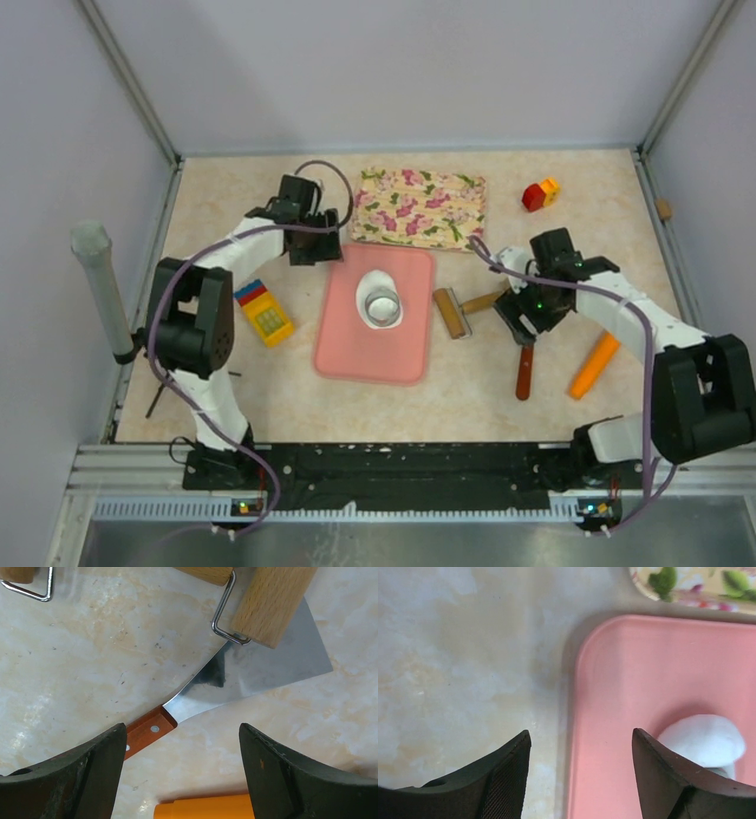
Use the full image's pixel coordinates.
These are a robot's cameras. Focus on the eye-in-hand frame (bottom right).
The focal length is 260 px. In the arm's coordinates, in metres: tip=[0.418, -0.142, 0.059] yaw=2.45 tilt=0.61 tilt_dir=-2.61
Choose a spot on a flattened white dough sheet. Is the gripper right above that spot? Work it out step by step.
Flattened white dough sheet: at (703, 737)
Where the gripper would land: (570, 712)
Error right in the picture ≈ 0.092 m
Error up in the picture ≈ -0.017 m
Picture right, in the arm's axes = (cos(yaw), sin(yaw)) = (cos(2.45), sin(2.45)) = (-0.770, 0.638)
Picture up, in the arm's axes = (-sin(yaw), cos(yaw)) = (-0.638, -0.770)
Move = error right * picture right + error up * picture up = 0.092 * (-0.770, 0.638) + (-0.017) * (-0.638, -0.770) = (-0.060, 0.072) m
Target = tip + move = (0.418, -0.142) + (-0.060, 0.072) = (0.358, -0.070) m
Length of the move = sqrt((-0.060)^2 + 0.072^2) = 0.094 m
Lined up (within 0.02 m)? 0.094 >= 0.02, so no
